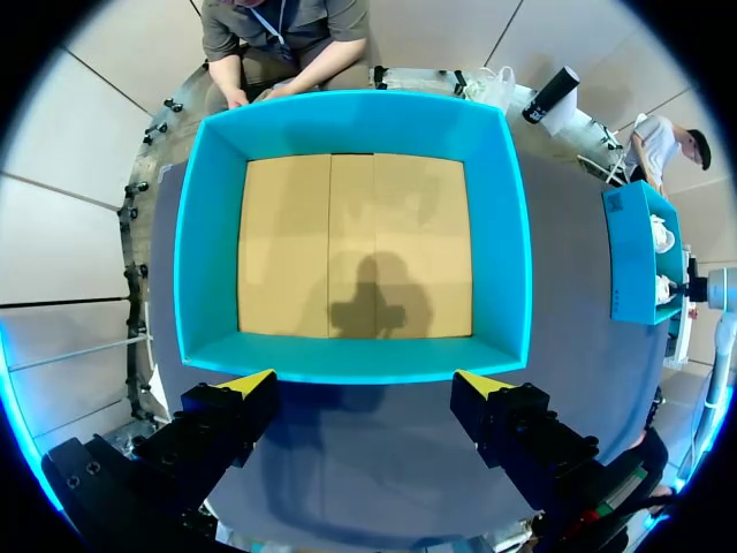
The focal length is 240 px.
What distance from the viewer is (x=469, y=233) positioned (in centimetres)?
34.4

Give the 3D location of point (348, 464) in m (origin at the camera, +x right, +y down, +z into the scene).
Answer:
(-0.033, 0.325, 0.343)

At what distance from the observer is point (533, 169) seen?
34.5cm

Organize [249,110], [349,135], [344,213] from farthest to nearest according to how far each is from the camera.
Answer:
[344,213] > [349,135] > [249,110]

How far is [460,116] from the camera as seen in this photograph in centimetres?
23.0

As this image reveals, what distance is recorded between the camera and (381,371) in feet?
0.718

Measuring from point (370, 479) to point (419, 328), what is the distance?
0.308 meters

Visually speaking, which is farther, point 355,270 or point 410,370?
point 355,270

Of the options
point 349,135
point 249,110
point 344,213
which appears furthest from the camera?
point 344,213

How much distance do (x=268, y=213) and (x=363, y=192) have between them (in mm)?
146

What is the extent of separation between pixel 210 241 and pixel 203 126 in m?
0.154

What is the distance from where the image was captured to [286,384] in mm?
343

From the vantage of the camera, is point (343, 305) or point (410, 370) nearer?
point (410, 370)

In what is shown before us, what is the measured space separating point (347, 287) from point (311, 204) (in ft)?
0.437

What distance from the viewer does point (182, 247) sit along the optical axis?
0.685ft

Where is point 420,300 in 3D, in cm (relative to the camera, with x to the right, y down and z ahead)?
(7.7, 2.6, 34.2)

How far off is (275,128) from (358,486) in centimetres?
60.9

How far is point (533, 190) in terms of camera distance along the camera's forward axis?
0.345m

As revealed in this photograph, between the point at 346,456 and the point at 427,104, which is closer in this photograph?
the point at 427,104

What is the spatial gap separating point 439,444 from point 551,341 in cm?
27.5

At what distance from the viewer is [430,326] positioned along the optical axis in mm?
341

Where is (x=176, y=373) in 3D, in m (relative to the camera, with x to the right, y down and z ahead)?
(-0.370, 0.179, 0.342)

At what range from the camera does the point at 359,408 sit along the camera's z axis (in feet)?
1.128
